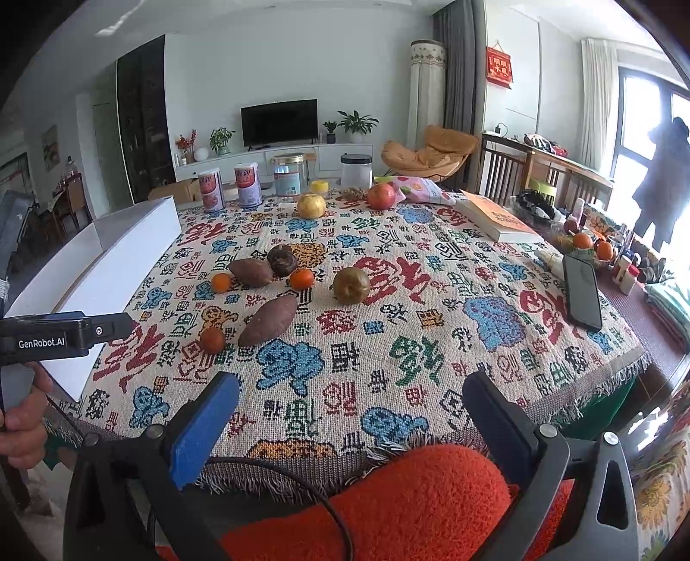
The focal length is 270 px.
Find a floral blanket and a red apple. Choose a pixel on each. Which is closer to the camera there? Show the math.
Floral blanket: pixel (353, 382), depth ~ 25.5 cm
Red apple: pixel (382, 195), depth ~ 58.2 cm
Depths: 25.5 < 58.2
Closer: floral blanket
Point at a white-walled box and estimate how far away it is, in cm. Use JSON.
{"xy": [128, 232], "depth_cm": 33.9}
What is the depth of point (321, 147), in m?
2.563
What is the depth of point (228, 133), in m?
2.397
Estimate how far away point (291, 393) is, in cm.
24.3
